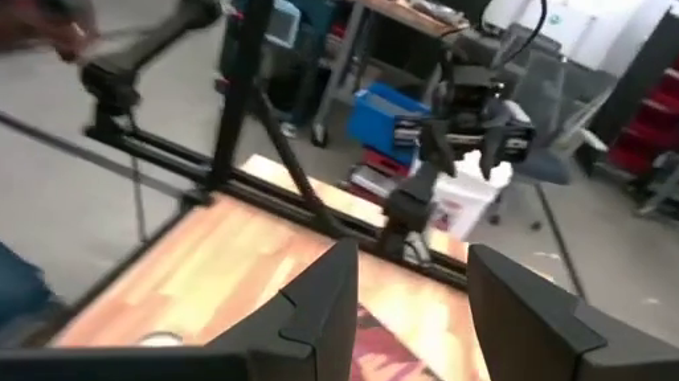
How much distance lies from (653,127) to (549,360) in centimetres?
492.6

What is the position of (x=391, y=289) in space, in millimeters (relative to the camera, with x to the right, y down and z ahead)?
(95, 180, 778)

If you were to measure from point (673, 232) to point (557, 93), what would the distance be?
74.46 inches

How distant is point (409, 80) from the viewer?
3480mm

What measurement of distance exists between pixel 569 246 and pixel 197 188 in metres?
2.71

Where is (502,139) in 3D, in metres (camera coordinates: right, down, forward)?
(0.201, -0.063, 0.511)

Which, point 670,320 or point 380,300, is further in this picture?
point 670,320

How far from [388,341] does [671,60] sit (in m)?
4.48

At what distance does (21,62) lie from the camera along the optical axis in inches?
99.09

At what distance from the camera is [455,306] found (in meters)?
0.79

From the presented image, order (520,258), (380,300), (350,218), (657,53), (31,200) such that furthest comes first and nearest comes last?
(657,53)
(520,258)
(31,200)
(350,218)
(380,300)

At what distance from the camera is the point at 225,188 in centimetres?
86.0

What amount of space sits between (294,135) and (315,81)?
1.254 ft

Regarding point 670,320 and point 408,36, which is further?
point 408,36

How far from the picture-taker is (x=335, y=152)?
2727mm

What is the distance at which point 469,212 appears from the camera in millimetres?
1907

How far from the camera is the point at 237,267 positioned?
71.0 centimetres

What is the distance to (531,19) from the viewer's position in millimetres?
4236

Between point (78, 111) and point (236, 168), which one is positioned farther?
point (78, 111)

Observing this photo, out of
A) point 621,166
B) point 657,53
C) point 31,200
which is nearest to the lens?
point 31,200

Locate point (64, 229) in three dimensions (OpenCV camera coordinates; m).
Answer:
(-1.008, 0.143, 1.653)

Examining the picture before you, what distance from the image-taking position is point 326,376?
67 millimetres

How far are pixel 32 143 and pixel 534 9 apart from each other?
4332 millimetres
